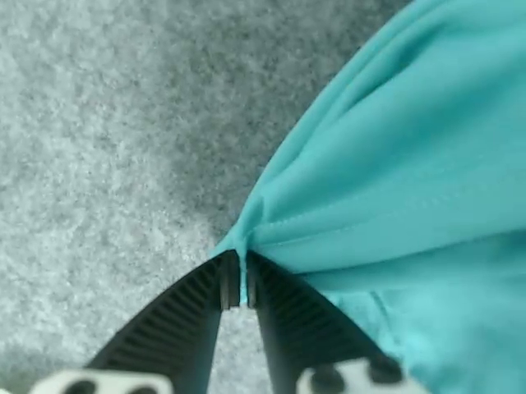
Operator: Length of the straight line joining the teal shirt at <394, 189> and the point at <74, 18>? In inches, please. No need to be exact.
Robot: Around 4 in, point to point.
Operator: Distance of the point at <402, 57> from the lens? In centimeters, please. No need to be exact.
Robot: Roughly 10 cm.
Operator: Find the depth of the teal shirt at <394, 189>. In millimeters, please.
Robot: About 112 mm.
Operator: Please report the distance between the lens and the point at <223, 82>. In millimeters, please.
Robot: Somewhere near 113 mm.
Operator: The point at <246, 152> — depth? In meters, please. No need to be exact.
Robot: I'd estimate 0.12 m.
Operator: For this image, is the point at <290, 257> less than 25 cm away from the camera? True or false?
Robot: True.
